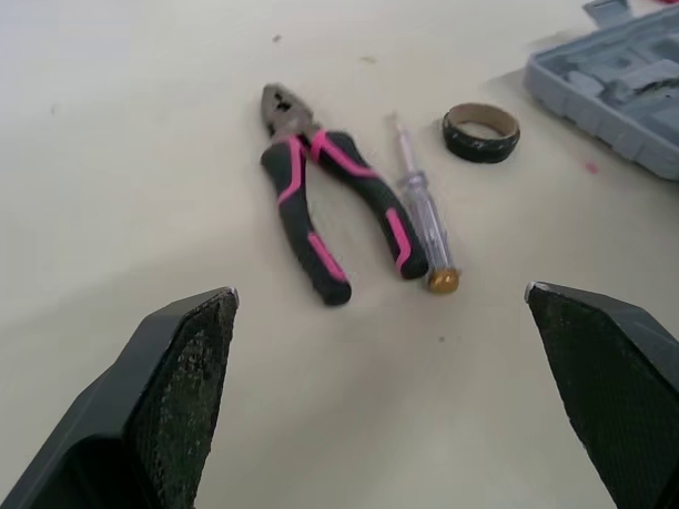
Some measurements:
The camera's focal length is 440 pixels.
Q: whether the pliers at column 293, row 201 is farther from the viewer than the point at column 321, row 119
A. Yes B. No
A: B
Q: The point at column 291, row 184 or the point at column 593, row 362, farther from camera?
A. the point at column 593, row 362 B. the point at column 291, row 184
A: B
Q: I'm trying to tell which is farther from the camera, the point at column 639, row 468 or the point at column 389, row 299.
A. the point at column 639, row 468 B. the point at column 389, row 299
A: B
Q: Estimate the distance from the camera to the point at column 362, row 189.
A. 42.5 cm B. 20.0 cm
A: B
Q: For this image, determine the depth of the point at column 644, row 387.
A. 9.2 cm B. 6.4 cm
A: B
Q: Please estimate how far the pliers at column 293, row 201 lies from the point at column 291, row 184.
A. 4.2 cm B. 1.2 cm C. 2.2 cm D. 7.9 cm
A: B
